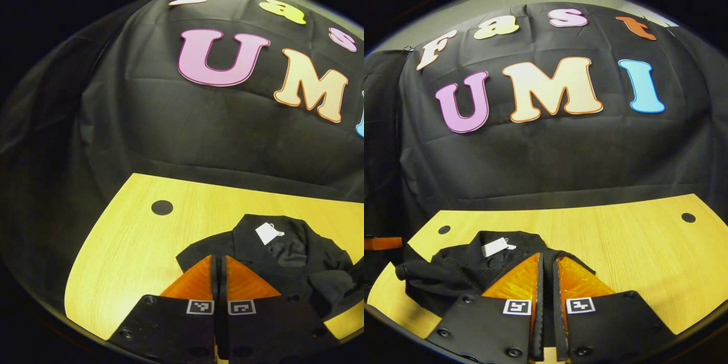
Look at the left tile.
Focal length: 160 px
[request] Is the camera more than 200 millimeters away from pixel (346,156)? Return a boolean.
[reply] True
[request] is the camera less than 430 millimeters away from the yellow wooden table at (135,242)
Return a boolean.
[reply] True
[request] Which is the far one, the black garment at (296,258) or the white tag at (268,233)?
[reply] The white tag
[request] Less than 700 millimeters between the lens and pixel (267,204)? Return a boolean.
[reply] True
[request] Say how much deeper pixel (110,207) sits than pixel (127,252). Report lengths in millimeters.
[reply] 104 millimeters
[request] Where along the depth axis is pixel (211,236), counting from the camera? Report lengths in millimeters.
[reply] 297 millimeters
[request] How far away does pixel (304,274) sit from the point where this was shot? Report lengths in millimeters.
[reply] 185 millimeters
